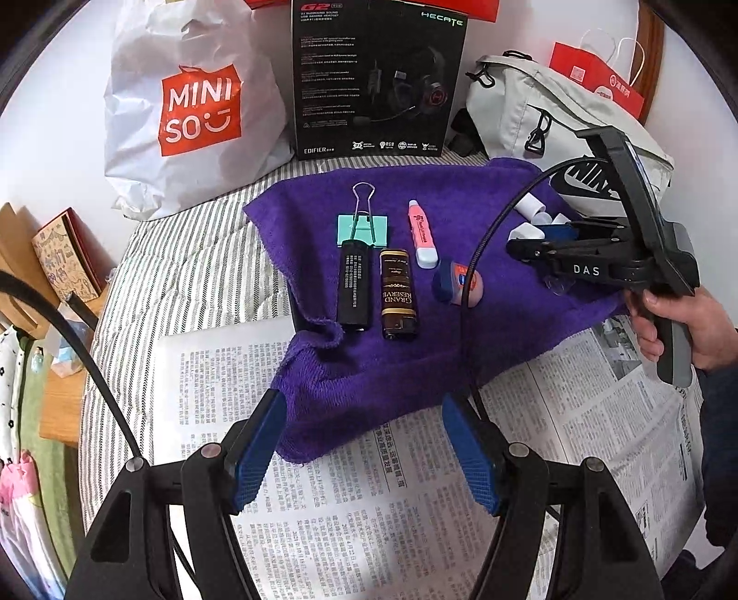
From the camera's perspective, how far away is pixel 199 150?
21.0cm

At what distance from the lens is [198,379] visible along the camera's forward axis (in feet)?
0.541

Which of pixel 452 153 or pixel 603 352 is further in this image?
pixel 452 153

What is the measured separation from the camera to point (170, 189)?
0.236 metres

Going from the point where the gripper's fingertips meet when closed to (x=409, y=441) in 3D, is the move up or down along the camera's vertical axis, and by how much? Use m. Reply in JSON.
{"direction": "down", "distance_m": 0.037}

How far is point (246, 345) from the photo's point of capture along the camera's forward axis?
0.183m

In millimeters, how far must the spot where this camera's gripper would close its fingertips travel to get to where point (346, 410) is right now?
16

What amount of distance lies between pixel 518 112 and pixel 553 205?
0.446ft

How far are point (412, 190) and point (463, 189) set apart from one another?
0.216 feet

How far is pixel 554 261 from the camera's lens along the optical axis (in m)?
0.170

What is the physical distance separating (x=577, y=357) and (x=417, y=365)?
0.527 feet

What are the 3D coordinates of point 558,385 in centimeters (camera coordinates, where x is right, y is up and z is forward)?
(14.8, -4.9, 17.6)

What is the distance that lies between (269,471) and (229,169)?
0.293 metres

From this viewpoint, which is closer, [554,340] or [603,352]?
[554,340]

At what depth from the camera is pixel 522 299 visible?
0.213 metres

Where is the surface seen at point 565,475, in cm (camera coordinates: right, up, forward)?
(6.3, -4.8, 6.2)

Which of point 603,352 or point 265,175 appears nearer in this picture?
point 603,352

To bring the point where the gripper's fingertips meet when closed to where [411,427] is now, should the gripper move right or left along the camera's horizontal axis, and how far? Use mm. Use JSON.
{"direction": "right", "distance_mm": 28}

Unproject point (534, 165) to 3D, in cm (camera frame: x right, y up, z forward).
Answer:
(22.7, 20.9, 28.8)

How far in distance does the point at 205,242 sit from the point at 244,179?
0.324 feet

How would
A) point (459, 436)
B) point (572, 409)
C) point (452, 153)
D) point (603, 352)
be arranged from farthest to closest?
point (452, 153) → point (603, 352) → point (572, 409) → point (459, 436)

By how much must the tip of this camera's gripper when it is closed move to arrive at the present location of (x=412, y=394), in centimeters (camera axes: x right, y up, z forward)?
(2.6, -0.6, 2.2)

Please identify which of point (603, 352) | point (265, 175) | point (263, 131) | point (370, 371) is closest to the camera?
point (370, 371)

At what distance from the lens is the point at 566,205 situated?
265 mm

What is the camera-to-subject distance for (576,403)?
0.167m

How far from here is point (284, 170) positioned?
321mm

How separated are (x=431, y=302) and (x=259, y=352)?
5.02 inches
